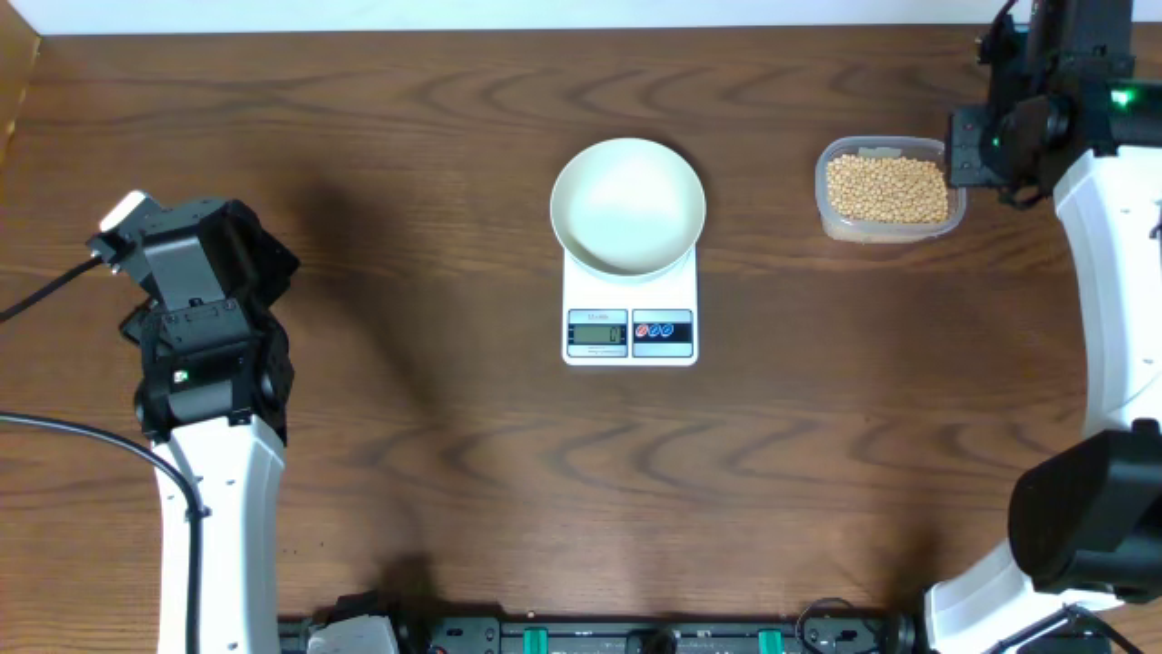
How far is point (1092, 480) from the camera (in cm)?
42.7
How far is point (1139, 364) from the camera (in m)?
0.438
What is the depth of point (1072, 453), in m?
0.449
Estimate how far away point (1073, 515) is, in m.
0.442
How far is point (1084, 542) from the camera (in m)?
0.447
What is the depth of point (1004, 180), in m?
0.683
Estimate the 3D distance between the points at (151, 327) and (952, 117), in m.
0.662
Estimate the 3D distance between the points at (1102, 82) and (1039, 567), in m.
0.296
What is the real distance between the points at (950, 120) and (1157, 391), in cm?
32.9
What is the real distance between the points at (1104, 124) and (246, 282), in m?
0.553
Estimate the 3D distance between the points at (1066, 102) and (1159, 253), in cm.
11.4
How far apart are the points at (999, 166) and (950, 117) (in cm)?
6.3
